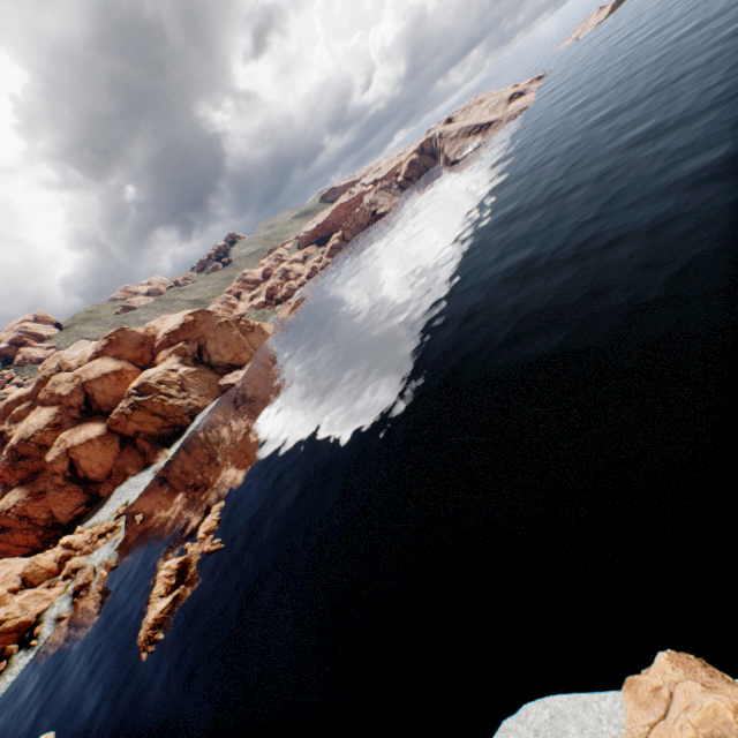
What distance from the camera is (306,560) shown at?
33.0 m

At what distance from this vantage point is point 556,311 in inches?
1420

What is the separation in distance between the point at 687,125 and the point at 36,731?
103 meters

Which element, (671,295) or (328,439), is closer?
(671,295)

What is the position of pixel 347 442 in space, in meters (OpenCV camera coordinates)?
(-2.46, 8.46, 42.62)

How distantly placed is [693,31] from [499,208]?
5111 cm

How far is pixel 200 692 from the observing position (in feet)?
97.8

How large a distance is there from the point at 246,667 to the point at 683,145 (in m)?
69.3

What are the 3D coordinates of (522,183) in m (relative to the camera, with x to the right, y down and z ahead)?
(28.39, -34.14, 68.06)

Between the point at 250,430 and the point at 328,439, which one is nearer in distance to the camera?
the point at 328,439

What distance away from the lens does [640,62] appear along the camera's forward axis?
76125mm

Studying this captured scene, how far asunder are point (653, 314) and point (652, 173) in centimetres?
2608

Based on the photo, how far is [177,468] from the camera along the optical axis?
75.1 metres

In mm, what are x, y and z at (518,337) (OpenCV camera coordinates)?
(14948, -3174, 36938)

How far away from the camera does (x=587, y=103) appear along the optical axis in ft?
259

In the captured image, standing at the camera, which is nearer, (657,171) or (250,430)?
(657,171)

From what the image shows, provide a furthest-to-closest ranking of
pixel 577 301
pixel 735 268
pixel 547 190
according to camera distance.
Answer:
1. pixel 547 190
2. pixel 577 301
3. pixel 735 268

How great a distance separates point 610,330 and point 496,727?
90.0ft

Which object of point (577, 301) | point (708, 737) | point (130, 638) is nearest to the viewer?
point (708, 737)

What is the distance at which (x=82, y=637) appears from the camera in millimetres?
48875

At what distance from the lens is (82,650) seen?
46.3 meters

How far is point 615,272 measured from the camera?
3484cm

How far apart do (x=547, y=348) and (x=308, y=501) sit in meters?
28.1
